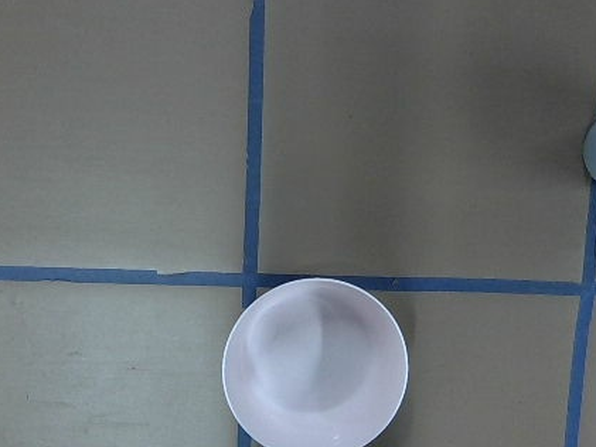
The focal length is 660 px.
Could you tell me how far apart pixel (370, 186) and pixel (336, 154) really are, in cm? I'd say 3.2 cm.
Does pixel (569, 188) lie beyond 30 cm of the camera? yes
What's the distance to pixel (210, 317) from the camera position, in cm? Pixel (210, 317) sits about 45.4 cm away.
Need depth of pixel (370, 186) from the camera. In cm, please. Looks like 45.6 cm.
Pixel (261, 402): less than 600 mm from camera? yes
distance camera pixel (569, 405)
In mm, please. Looks like 474 mm.
